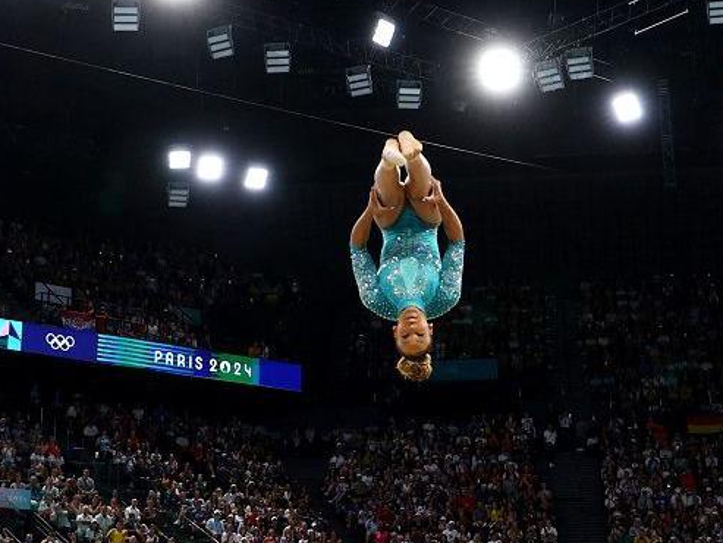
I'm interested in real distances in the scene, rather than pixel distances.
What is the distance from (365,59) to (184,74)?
551 centimetres

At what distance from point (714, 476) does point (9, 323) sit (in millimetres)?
15147

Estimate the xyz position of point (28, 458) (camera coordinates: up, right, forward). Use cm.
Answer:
(-356, -632, 2539)

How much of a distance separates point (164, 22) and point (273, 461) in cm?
1025

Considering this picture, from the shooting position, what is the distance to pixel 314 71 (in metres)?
26.9

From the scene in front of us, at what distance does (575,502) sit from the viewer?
94.3ft

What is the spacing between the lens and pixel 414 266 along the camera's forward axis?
9.49m

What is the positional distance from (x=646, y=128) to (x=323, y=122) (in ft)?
25.0

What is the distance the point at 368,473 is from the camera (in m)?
29.3

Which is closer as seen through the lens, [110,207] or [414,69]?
[414,69]

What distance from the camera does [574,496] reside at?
28.9 metres

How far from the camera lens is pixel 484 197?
3416 centimetres

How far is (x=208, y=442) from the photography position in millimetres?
30425

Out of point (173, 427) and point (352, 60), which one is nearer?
point (352, 60)

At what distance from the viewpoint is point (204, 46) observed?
28.3 m

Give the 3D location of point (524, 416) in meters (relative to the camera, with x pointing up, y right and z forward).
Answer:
(-3.40, 3.84, 31.07)

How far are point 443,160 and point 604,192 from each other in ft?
15.0

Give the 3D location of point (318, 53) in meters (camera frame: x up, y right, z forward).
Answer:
(4.40, -0.85, 27.02)

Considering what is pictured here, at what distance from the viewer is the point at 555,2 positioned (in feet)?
76.6

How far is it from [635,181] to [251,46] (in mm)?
11017
